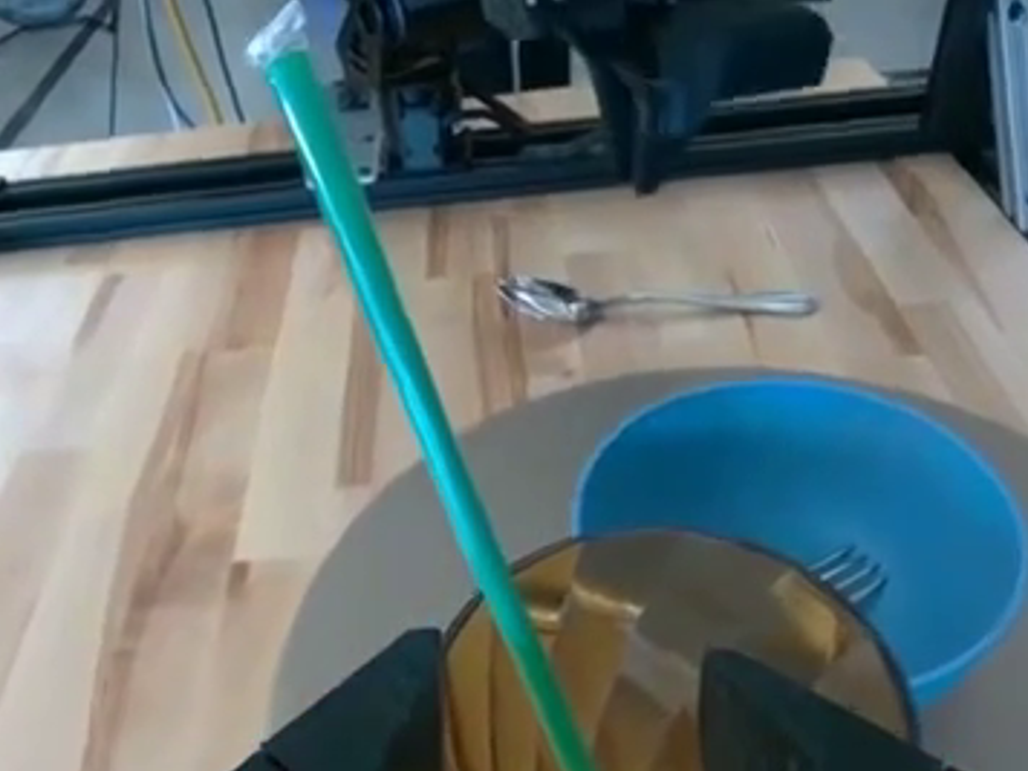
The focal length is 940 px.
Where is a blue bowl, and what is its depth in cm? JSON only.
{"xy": [804, 469], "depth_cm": 38.1}
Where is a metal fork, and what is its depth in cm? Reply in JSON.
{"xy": [847, 561], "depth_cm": 37.5}
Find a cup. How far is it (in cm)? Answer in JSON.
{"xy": [642, 599], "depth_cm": 20.3}
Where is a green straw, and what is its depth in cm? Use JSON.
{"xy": [290, 70], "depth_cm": 14.1}
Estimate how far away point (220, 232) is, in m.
0.651
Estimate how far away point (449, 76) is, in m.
0.611
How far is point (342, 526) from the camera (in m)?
0.438
